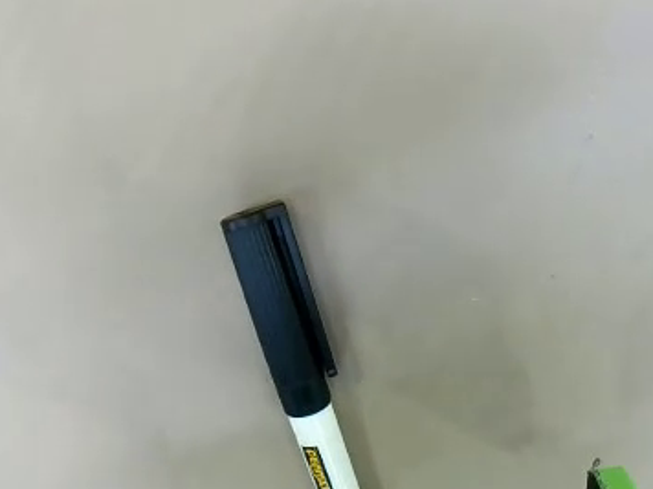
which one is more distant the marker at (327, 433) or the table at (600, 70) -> the marker
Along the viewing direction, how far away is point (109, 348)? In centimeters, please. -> roughly 17.3 centimeters
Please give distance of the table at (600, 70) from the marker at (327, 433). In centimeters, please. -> roughly 10.9 centimeters
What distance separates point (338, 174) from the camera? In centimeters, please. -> roughly 15.3 centimeters
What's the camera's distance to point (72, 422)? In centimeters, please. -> roughly 18.1 centimeters
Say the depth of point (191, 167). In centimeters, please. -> roughly 15.8 centimeters
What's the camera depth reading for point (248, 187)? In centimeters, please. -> roughly 15.7 centimeters
